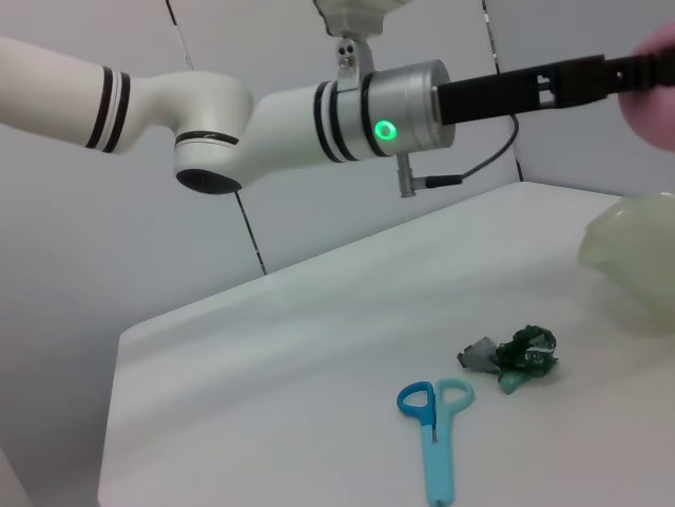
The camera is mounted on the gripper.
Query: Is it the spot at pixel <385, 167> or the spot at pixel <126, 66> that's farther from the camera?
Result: the spot at pixel <385, 167>
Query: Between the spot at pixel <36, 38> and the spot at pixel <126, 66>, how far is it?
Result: 101 millimetres
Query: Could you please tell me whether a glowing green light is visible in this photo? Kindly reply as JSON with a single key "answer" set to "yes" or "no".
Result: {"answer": "yes"}
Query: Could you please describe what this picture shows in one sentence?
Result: A white robot arm with black bands reaches over a white table holding blue scissors, a crumpled dark green and grey item, and a pale green object at the right edge, with part of a pink object above it.
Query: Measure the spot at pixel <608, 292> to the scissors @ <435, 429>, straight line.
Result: 219 millimetres
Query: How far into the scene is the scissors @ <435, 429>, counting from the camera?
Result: 411 millimetres
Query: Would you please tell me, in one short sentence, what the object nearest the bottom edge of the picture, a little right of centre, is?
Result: It is a pair of blue scissors.
